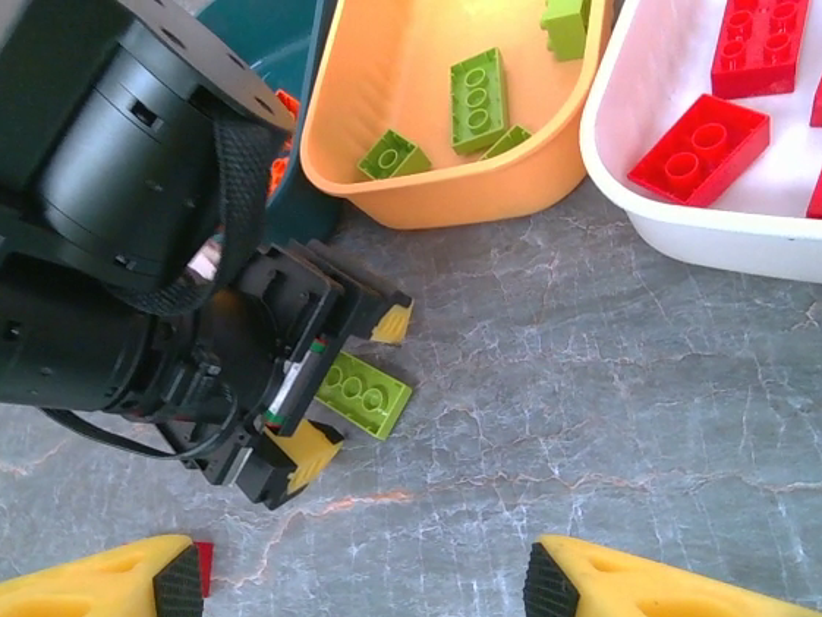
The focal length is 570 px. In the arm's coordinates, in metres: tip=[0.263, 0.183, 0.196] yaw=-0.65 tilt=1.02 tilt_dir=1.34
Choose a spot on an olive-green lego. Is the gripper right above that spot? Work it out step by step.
Olive-green lego: at (394, 157)
Where the gripper would land: (609, 592)
Offset right in the image ≈ -0.074 m
Offset up in the image ≈ 0.245 m
Image right, in the arm's axes = (cos(yaw), sin(yaw)) = (cos(-0.65), sin(-0.65)) = (0.796, -0.605)
Image up, in the arm's axes = (-sin(yaw), cos(yaw)) = (0.605, 0.796)
Move = offset right × image right + offset up × image up = -0.074 × (0.796, -0.605) + 0.245 × (0.605, 0.796) = (0.089, 0.240) m
New position = tip + move = (0.263, 0.183) + (0.089, 0.240) = (0.352, 0.423) m
Distance to move = √(0.089² + 0.240²) = 0.256 m
Lined up (within 0.02 m)? 0.256 ≥ 0.02, so no
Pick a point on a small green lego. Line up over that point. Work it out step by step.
Small green lego: at (359, 392)
Where the gripper would land: (609, 592)
Offset right in the image ≈ -0.109 m
Offset up in the image ≈ 0.104 m
Image right, in the arm's axes = (cos(yaw), sin(yaw)) = (cos(-0.65), sin(-0.65)) = (0.796, -0.605)
Image up, in the arm's axes = (-sin(yaw), cos(yaw)) = (0.605, 0.796)
Move = offset right × image right + offset up × image up = -0.109 × (0.796, -0.605) + 0.104 × (0.605, 0.796) = (-0.024, 0.149) m
New position = tip + move = (0.263, 0.183) + (-0.024, 0.149) = (0.239, 0.332) m
Distance to move = √((-0.024)² + 0.149²) = 0.151 m
Lined up before moving (within 0.02 m)? 0.151 ≥ 0.02, so no
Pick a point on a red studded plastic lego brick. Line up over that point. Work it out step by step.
Red studded plastic lego brick: at (717, 139)
Where the gripper would land: (609, 592)
Offset right in the image ≈ 0.083 m
Offset up in the image ≈ 0.180 m
Image right, in the arm's axes = (cos(yaw), sin(yaw)) = (cos(-0.65), sin(-0.65)) = (0.796, -0.605)
Image up, in the arm's axes = (-sin(yaw), cos(yaw)) = (0.605, 0.796)
Move = offset right × image right + offset up × image up = 0.083 × (0.796, -0.605) + 0.180 × (0.605, 0.796) = (0.175, 0.093) m
New position = tip + move = (0.263, 0.183) + (0.175, 0.093) = (0.438, 0.276) m
Distance to move = √(0.175² + 0.093²) = 0.198 m
Lined up before moving (within 0.02 m)? 0.198 ≥ 0.02, so no
